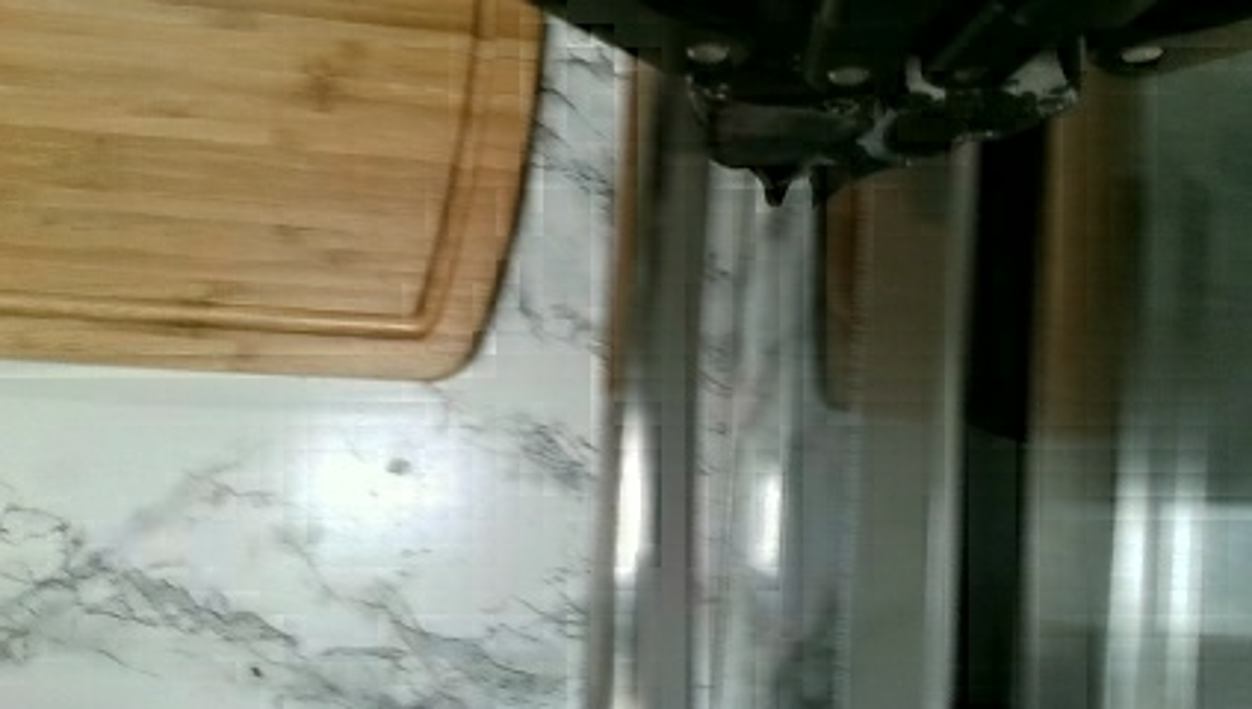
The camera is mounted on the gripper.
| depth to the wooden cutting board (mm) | 338 |
